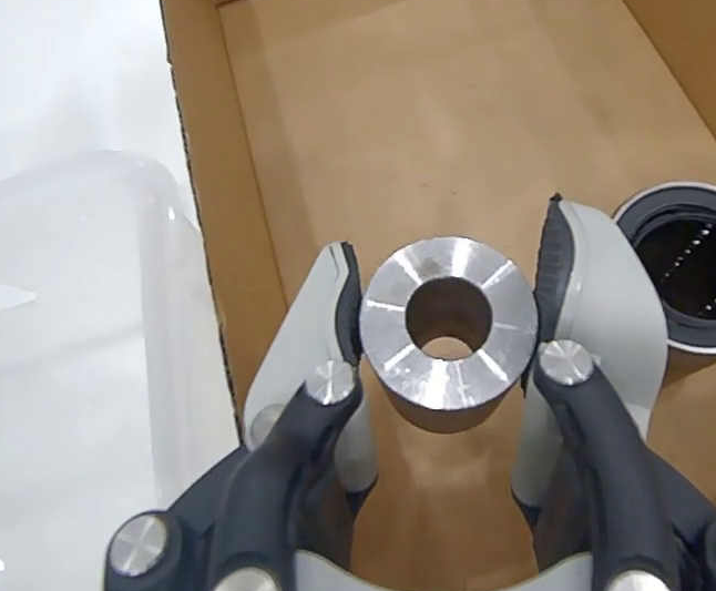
### Say the depth of the black cylindrical bearing at x=707, y=282. (in cm) Digits only.
14.8

### I'd like the distance from the camera to the spot at x=67, y=273. (in cm) Digits only.
19.6

### The spot at x=570, y=131 is how far from the camera in cm? Digits only.
22.3

### depth of the spot at x=399, y=193
(in cm) Digits only.
23.5

### Distance of the spot at x=259, y=82 from the lens in cm? Digits only.
27.1

